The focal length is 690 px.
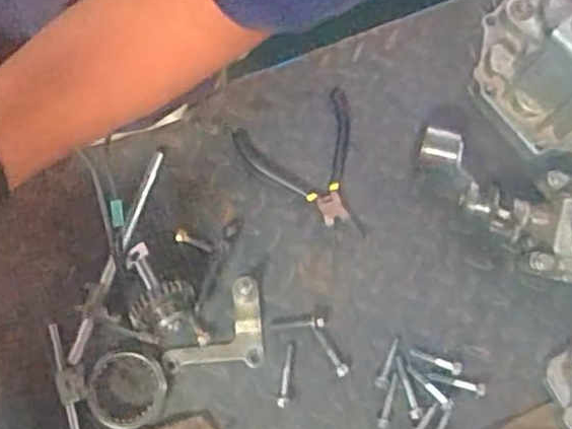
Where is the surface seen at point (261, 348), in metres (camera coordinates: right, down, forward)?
(-0.023, 0.125, 0.647)

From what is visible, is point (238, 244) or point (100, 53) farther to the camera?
point (238, 244)

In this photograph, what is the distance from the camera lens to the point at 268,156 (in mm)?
693

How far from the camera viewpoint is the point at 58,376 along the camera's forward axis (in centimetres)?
62.1

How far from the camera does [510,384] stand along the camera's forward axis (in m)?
0.640

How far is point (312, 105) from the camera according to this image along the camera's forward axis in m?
0.708

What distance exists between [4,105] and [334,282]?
41.1 centimetres

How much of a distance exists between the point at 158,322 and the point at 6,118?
1.087ft

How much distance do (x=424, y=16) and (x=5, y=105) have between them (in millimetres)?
525

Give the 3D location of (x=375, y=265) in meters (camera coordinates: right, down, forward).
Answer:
(0.086, 0.049, 0.674)

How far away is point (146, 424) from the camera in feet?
2.037

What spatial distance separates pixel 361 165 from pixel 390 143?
0.123 ft

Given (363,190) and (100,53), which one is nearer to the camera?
(100,53)

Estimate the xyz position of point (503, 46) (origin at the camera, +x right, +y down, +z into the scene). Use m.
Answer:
(0.213, -0.165, 0.695)

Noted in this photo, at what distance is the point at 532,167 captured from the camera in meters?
0.677

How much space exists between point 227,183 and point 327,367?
0.202m

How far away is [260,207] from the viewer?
0.682 meters

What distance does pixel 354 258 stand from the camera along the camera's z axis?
0.674 m

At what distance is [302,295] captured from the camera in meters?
0.664

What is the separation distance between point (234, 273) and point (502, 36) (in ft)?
1.161
